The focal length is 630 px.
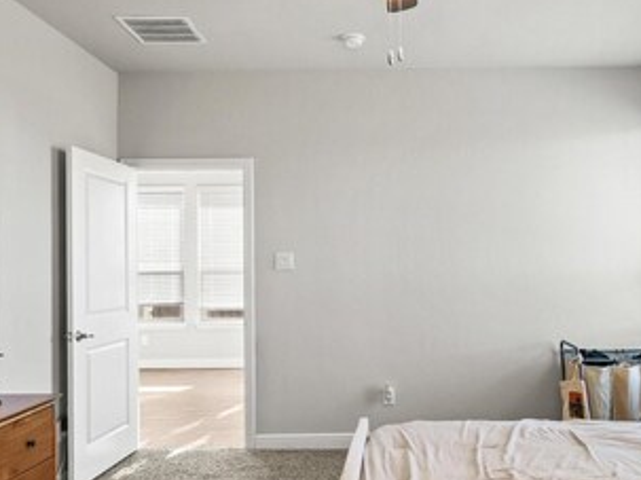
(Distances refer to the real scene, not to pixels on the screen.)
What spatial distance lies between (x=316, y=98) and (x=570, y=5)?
72.6 inches

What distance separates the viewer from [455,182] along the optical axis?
14.2 ft

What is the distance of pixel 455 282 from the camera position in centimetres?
430

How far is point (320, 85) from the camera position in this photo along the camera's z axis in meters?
4.50

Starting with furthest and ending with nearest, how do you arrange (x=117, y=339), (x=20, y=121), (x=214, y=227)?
1. (x=214, y=227)
2. (x=117, y=339)
3. (x=20, y=121)

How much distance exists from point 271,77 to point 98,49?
110cm

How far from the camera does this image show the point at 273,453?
4.30m

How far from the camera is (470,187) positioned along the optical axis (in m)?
4.32

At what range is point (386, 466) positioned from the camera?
2.23 meters

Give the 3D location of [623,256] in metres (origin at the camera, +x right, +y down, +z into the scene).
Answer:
(2.11, 0.12, 4.14)

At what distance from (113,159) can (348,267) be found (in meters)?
1.77

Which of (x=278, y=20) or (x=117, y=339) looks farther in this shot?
(x=117, y=339)

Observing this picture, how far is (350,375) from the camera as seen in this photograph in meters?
4.37

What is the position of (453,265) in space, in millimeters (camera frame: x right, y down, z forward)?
(946, 179, 4312)

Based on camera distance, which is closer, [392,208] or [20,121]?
[20,121]

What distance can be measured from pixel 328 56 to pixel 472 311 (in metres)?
1.97

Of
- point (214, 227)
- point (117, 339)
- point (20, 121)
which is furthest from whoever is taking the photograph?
point (214, 227)

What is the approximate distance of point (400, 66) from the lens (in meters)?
4.41

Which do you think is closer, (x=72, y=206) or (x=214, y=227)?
(x=72, y=206)

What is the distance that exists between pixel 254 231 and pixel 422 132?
1.36m

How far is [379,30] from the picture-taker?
3.75m

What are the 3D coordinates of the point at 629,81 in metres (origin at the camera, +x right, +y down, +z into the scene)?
(2.16, -1.10, 4.20)

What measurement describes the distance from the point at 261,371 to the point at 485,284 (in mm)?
1677
